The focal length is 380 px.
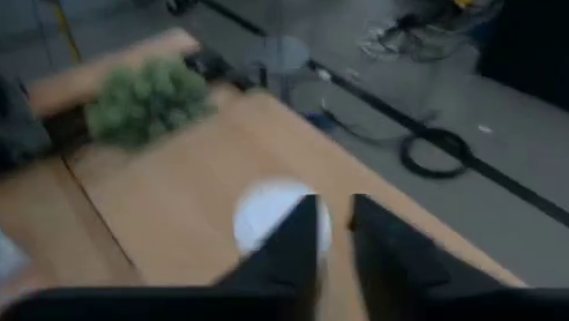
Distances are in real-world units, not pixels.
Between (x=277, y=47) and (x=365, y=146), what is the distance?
32.15 inches

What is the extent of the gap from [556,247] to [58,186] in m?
1.520

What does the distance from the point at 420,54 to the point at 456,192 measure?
0.955 meters

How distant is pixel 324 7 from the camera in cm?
246.9

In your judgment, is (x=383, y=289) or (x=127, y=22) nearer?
(x=383, y=289)

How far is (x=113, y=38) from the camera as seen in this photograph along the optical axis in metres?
2.195

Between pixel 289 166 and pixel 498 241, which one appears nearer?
pixel 289 166

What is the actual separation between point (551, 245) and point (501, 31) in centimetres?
101.7

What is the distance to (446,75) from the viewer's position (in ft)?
6.429

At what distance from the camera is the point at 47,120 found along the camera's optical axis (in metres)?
0.562

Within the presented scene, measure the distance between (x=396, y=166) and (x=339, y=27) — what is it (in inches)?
44.94

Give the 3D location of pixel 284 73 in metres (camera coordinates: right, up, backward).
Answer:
(0.002, 0.455, -1.947)

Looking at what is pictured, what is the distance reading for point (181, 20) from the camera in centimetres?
232.9

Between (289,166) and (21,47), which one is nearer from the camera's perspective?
(289,166)

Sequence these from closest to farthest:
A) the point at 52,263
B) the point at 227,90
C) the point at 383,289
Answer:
the point at 383,289 → the point at 52,263 → the point at 227,90

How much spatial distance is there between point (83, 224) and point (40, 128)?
0.174m

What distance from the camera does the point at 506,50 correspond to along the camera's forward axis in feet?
5.806

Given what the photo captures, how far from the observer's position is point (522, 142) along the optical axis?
163.6cm

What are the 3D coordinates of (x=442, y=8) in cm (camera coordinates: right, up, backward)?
(104.7, 100.5, -240.1)

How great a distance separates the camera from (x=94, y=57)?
2066 millimetres

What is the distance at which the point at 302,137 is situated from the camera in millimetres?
358

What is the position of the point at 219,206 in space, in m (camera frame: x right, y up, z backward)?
(-0.052, -0.036, -0.309)

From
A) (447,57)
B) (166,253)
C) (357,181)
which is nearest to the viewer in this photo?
(166,253)
